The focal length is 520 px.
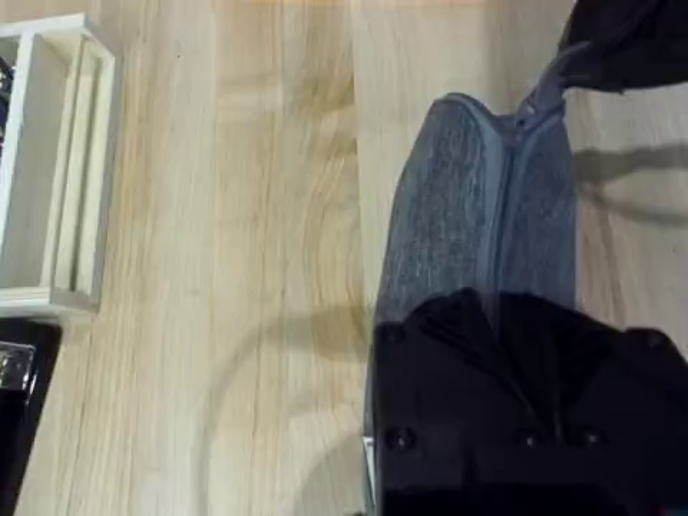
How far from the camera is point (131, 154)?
0.348m

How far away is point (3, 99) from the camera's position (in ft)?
1.099

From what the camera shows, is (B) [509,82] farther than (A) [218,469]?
Yes

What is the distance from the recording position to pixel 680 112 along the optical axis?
0.286 metres

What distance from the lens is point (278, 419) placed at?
0.940ft

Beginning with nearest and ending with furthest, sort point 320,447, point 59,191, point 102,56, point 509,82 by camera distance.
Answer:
point 320,447
point 509,82
point 59,191
point 102,56

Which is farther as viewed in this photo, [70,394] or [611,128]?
[70,394]

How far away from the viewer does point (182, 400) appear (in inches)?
11.79

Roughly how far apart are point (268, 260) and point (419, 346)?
0.588 feet

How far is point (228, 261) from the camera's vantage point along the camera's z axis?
315 millimetres

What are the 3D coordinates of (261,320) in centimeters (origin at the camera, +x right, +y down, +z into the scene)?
(-4.7, 3.6, 30.2)

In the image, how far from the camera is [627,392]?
122 mm

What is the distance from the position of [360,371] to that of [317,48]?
0.208m

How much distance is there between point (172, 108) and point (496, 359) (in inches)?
11.53

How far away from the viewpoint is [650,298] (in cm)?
26.5

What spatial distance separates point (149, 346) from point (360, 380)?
0.418 feet

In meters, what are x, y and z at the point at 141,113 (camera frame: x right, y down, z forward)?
(-0.135, -0.096, 0.355)

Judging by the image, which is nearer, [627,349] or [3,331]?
[627,349]

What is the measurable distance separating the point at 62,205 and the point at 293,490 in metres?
0.222

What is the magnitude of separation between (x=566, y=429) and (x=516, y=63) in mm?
259

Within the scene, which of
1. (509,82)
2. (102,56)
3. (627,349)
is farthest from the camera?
(102,56)

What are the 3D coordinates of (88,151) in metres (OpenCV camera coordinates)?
(-0.164, -0.069, 0.342)

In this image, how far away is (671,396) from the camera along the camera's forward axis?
11.9cm
